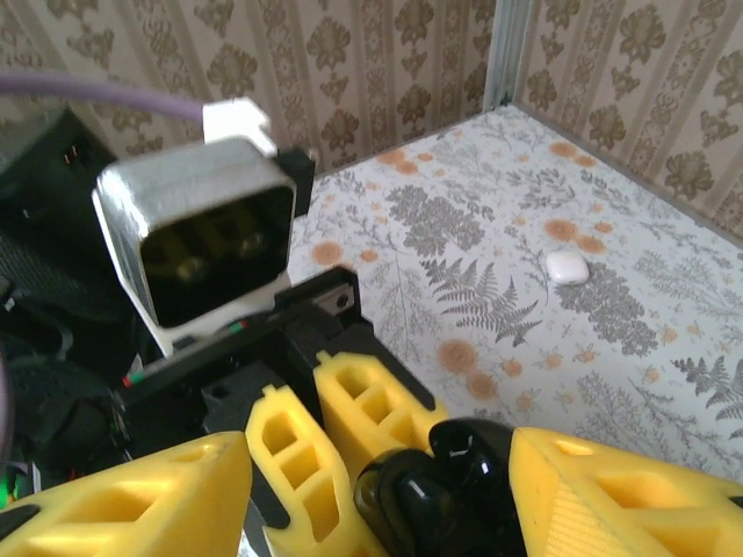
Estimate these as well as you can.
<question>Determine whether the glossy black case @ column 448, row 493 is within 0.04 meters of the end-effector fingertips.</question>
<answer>Yes.</answer>
